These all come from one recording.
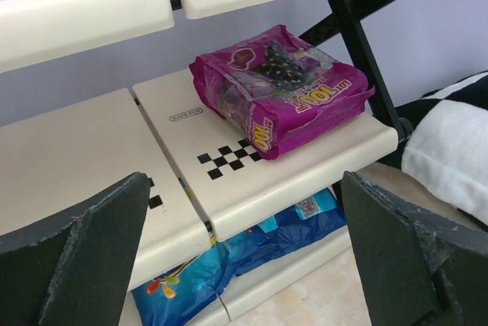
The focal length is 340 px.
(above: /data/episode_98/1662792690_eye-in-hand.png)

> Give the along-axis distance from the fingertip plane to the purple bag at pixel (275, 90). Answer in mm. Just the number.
178
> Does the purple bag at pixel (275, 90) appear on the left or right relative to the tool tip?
right
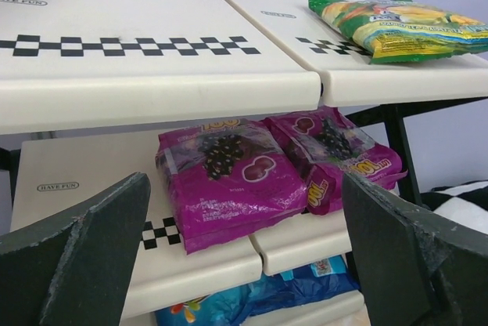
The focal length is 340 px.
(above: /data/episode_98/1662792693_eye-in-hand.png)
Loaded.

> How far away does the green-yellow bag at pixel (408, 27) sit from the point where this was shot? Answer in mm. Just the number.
281
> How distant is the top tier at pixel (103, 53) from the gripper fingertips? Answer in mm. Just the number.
130
